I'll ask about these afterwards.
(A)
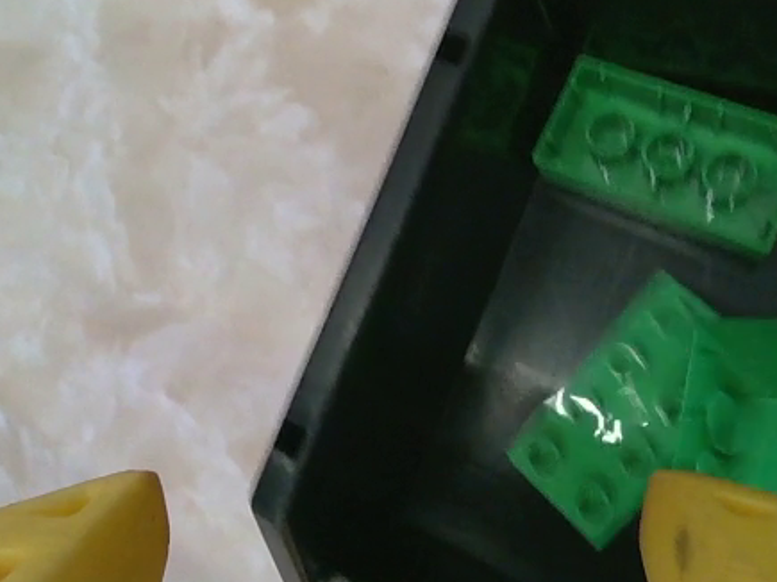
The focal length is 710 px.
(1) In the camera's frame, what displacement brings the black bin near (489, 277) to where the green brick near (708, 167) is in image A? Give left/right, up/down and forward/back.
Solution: 53 millimeters right, 30 millimeters up and 29 millimeters back
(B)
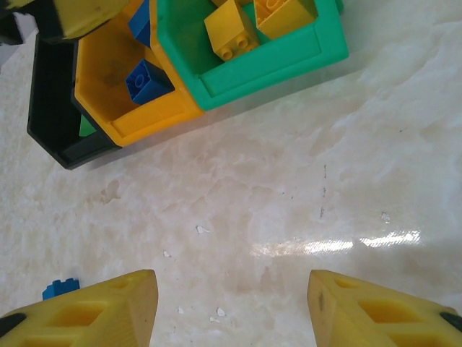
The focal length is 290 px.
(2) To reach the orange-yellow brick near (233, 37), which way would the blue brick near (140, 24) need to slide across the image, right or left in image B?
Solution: right
